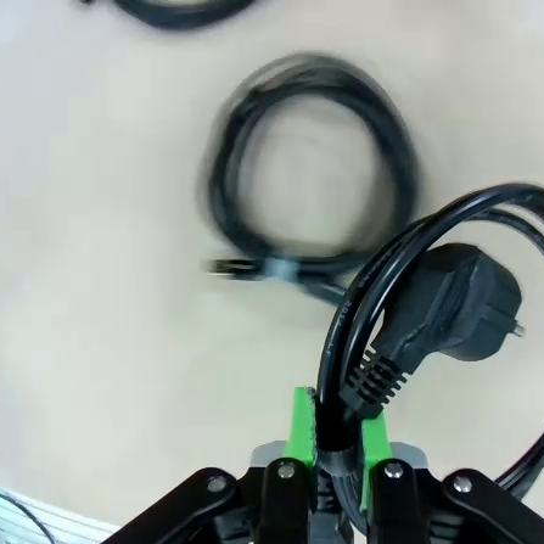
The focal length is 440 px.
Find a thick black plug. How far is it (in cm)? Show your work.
Location: (454, 309)
Edge pixels: (352, 411), (499, 264)
Size in the image = √((499 - 352)² + (411 - 264)²) = 208 px
Actual size ≈ 6.2 cm
Depth = focal length × actual size / size in the image = 440 × 6.2 / 208 = 13.1 cm
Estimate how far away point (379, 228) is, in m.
0.278
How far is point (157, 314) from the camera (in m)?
0.290
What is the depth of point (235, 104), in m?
0.258
